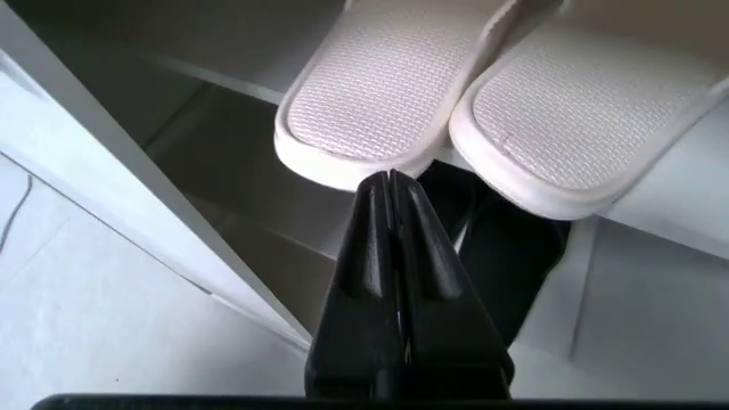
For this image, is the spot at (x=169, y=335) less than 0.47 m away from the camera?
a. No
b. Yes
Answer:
a.
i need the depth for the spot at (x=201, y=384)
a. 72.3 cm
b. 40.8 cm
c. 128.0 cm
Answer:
a.
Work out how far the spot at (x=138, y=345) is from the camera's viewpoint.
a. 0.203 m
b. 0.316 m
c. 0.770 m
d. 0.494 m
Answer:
c.
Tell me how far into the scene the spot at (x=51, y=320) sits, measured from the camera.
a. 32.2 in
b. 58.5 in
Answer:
a.
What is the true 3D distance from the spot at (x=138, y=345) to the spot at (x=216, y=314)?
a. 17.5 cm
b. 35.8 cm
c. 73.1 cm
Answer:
a.
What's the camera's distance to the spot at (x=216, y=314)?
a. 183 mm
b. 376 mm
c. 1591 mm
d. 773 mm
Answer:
d.
